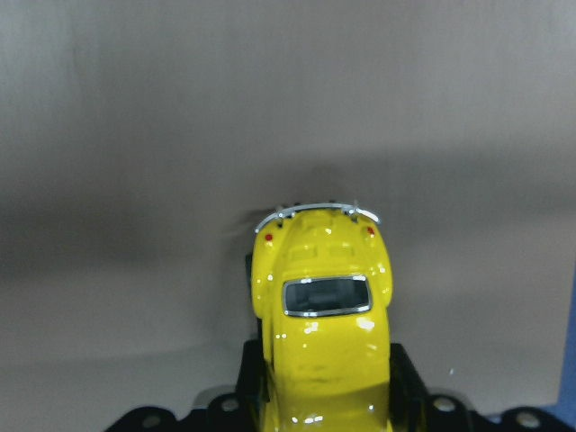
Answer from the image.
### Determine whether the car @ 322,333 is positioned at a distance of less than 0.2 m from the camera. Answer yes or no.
Yes

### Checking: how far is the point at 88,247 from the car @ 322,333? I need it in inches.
About 3.5 in.

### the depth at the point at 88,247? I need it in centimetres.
Maybe 14.8 cm.

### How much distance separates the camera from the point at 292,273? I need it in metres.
Maybe 0.128 m.

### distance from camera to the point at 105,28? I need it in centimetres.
I'd estimate 13.1 cm.

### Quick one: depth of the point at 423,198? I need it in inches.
Looks like 6.0 in.

